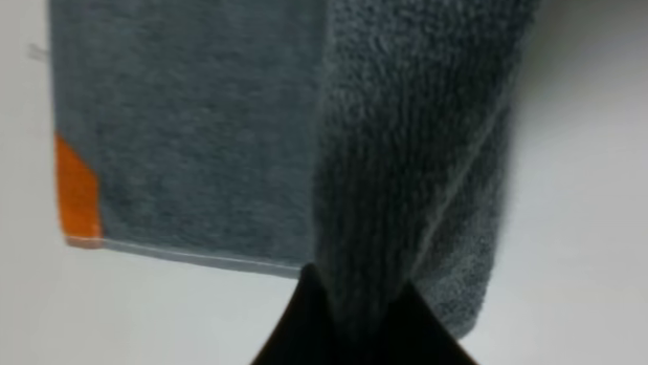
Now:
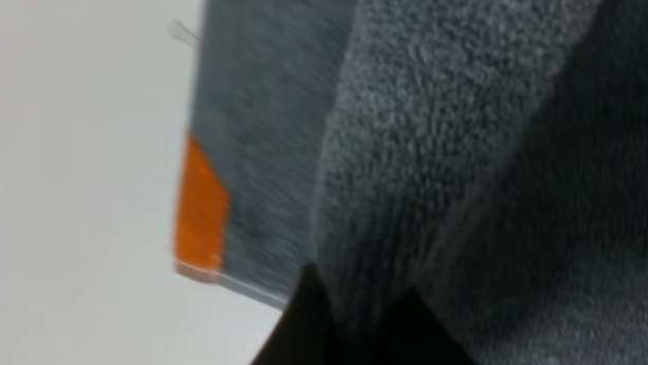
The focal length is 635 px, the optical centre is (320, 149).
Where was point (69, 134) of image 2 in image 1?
out of view
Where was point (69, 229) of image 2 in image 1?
out of view
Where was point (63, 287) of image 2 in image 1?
out of view
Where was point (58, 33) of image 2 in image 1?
out of view
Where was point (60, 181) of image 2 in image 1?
out of view
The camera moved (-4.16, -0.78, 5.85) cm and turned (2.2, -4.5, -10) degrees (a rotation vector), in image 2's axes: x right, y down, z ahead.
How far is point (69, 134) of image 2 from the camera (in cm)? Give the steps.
Same point in image 1: out of view, so can't triangulate
Depth by eye ≈ 25.5 cm
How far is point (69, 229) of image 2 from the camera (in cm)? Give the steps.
Same point in image 1: out of view, so can't triangulate
Depth by eye ≈ 25.8 cm
